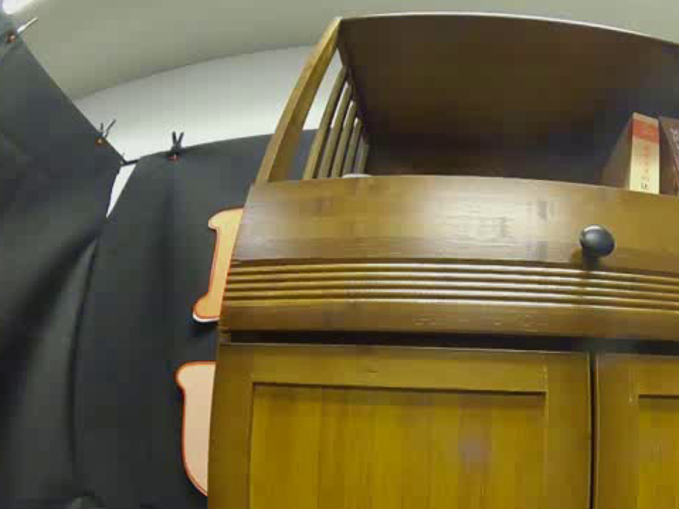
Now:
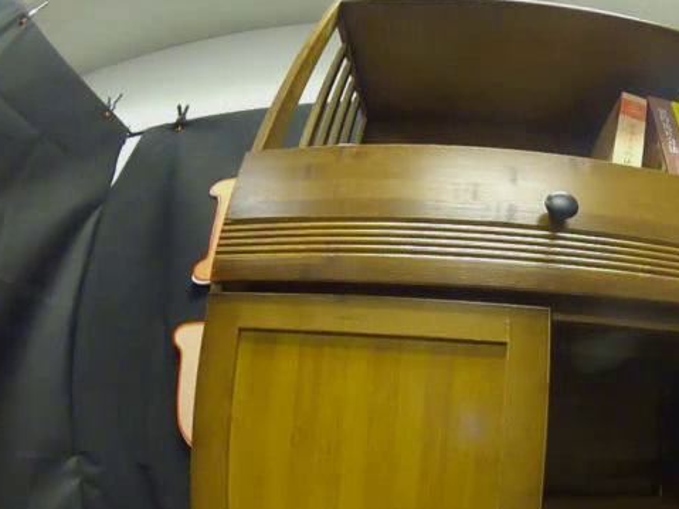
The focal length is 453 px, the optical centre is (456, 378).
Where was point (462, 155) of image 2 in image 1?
[484, 187]
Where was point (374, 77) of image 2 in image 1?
[377, 100]
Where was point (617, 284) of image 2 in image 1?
[654, 324]
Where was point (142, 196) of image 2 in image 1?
[138, 228]
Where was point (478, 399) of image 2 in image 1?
[516, 453]
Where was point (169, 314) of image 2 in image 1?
[171, 353]
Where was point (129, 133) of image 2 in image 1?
[123, 162]
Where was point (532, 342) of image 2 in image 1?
[570, 391]
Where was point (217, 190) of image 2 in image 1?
[217, 223]
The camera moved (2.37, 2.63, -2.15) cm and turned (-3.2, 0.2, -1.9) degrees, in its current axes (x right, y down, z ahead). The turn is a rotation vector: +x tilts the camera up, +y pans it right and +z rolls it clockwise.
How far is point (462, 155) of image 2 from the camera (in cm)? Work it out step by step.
Same point in image 1: (484, 187)
Lens distortion: too large to triangulate
Estimated depth: about 36.8 cm
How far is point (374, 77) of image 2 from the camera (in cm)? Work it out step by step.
Same point in image 1: (377, 100)
Lens distortion: too large to triangulate
Estimated depth: about 66.9 cm
